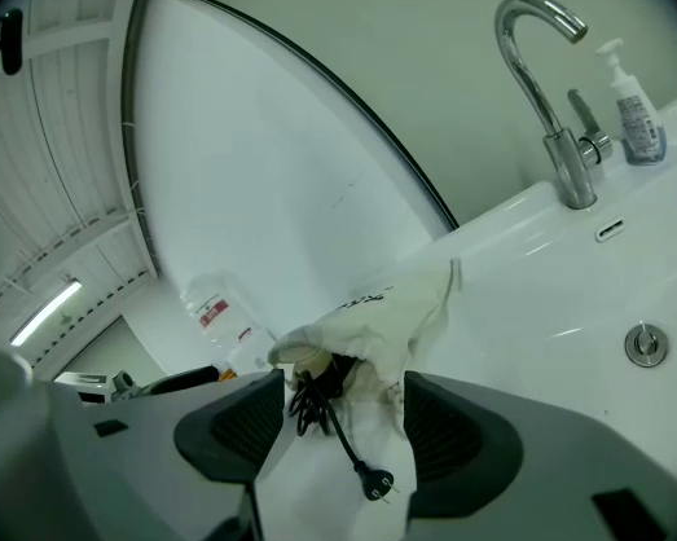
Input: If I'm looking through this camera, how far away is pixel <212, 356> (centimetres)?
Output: 280 centimetres
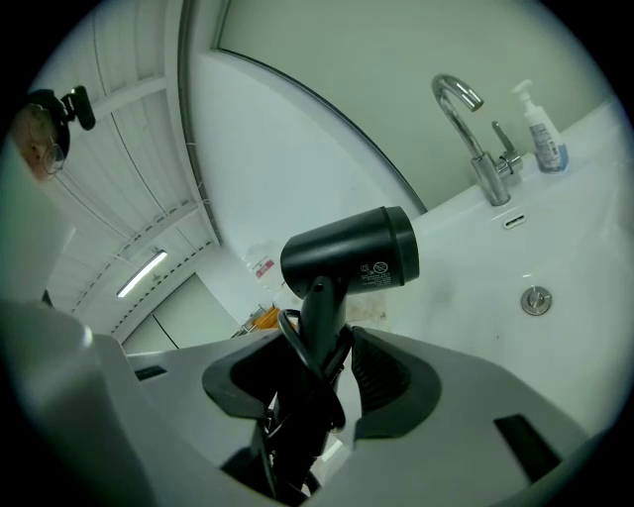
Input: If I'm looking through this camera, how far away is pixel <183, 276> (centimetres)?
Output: 299 centimetres
